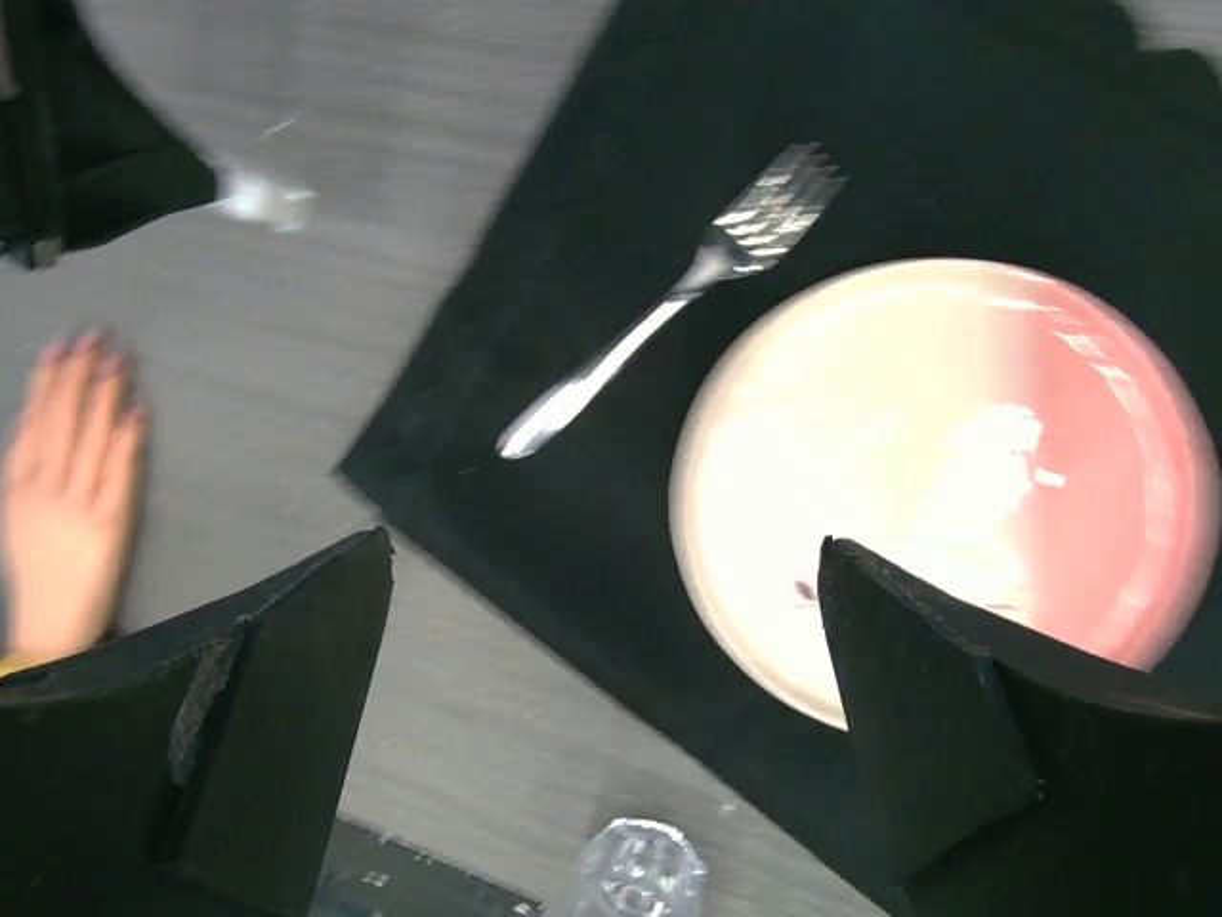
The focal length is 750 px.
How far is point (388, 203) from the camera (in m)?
0.376
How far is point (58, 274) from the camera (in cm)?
43.5
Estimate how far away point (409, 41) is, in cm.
36.1
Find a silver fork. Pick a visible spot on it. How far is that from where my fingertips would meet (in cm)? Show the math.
Where the fingertips would meet: at (599, 548), depth ~ 14.9 cm
Silver fork: at (770, 218), depth ~ 32.3 cm
Forward = object depth - fingertip depth = 32.3 - 14.9 = 17.4 cm
Right of the fingertips ~ 7.1 cm
Down from the fingertips ~ -12.1 cm
Total distance = sqrt(forward**2 + right**2 + down**2) = sqrt(17.4**2 + 7.1**2 + (-12.1)**2) = 22.4 cm
